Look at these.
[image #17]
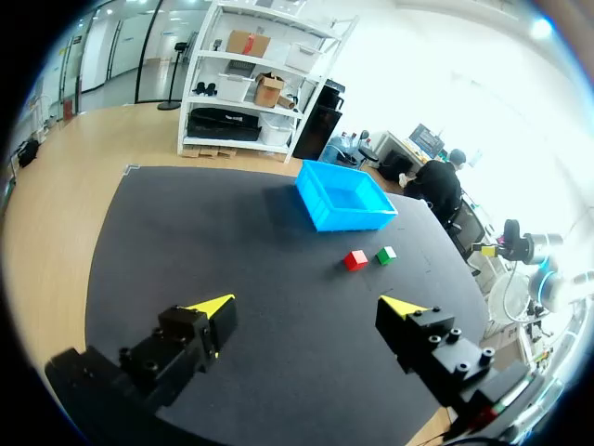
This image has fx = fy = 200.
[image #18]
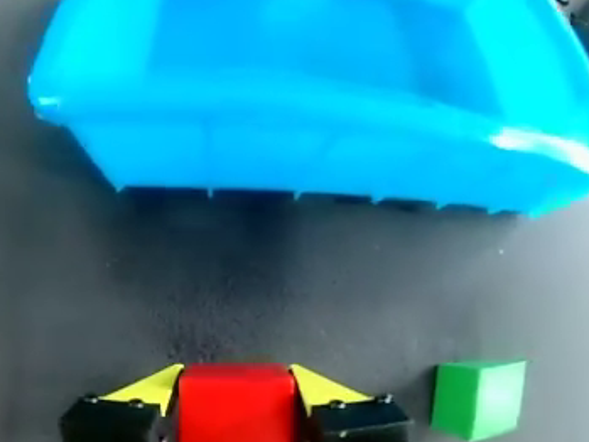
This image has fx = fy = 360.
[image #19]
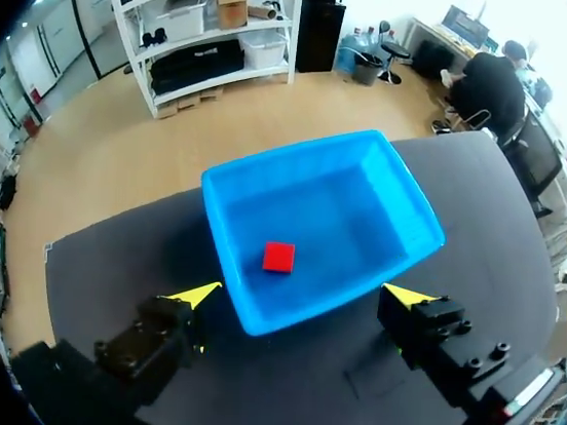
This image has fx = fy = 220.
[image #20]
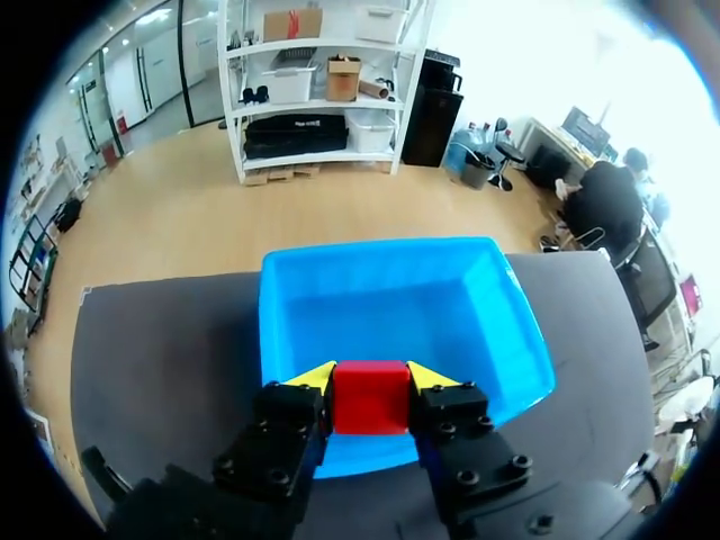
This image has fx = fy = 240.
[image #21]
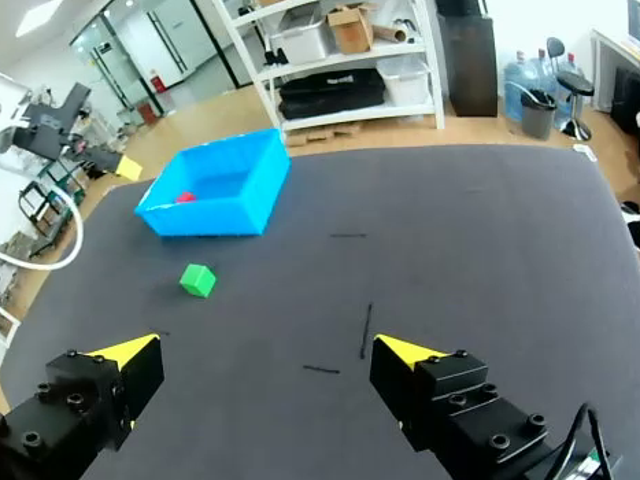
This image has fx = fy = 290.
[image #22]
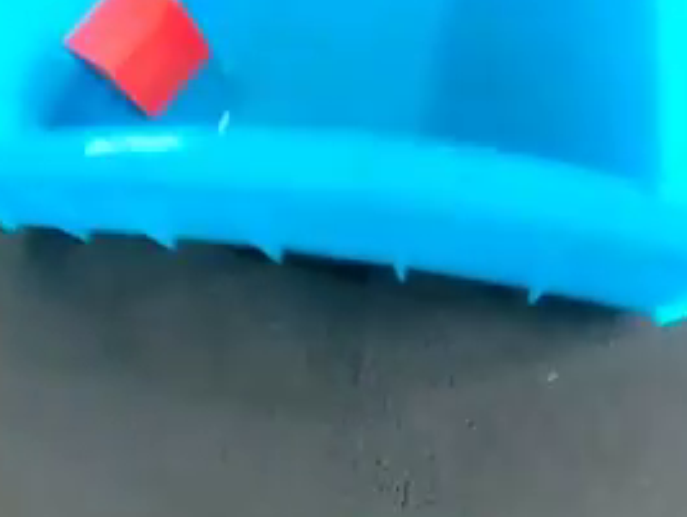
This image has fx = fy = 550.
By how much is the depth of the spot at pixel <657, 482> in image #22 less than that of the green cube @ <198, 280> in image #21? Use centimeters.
21.9 centimeters
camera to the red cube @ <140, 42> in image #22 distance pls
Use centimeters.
~14.9 centimeters
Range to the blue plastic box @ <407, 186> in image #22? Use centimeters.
~7.9 centimeters
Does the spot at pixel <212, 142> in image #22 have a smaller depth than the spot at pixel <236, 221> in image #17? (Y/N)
Y
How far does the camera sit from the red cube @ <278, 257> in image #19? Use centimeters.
~21.7 centimeters
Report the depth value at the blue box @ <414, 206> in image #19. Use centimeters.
~22.2 centimeters
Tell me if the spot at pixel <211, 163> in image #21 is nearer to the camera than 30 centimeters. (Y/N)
N
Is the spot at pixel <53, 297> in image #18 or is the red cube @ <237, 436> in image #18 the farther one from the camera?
The spot at pixel <53, 297> in image #18
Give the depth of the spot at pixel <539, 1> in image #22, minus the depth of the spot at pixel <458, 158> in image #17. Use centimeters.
-122.3 centimeters
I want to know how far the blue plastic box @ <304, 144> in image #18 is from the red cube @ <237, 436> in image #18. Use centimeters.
~8.5 centimeters
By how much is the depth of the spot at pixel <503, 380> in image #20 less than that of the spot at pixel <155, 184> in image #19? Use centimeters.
91.5 centimeters
